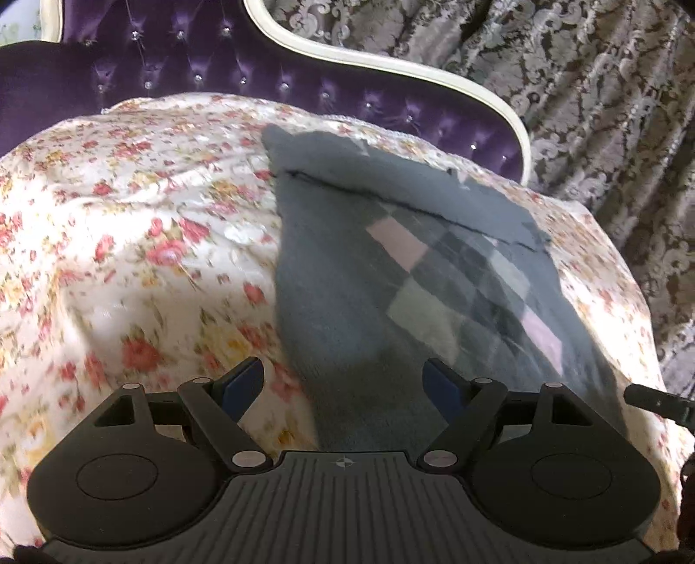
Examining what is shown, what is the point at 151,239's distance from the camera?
18.4 centimetres

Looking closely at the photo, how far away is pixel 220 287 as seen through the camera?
0.182m

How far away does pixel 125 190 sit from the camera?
238 millimetres

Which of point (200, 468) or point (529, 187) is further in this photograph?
point (529, 187)

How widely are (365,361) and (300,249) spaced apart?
0.325 ft

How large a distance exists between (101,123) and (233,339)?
0.427 m

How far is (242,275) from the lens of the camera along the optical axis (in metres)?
0.195

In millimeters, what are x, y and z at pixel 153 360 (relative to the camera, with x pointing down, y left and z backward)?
(33, 88, -131)

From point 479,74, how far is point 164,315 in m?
0.820

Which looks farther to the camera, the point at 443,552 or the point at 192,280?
the point at 192,280

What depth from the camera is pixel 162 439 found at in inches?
2.42

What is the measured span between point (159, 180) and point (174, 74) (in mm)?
423

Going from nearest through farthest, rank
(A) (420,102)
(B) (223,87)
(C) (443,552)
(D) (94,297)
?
(C) (443,552) → (D) (94,297) → (B) (223,87) → (A) (420,102)

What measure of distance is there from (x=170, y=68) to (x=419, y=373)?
2.228 ft

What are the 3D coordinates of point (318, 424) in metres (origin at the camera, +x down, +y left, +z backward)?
(0.063, 0.011, -0.143)

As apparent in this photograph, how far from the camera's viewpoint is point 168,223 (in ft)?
0.638

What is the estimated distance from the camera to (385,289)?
22.7cm

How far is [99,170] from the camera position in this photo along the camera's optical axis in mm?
244

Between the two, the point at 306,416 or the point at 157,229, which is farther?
the point at 157,229

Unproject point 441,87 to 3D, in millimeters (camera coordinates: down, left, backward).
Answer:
(-448, -220, -590)

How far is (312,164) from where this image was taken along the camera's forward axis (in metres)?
0.339

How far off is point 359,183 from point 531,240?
26.3cm

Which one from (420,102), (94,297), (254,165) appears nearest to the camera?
(94,297)
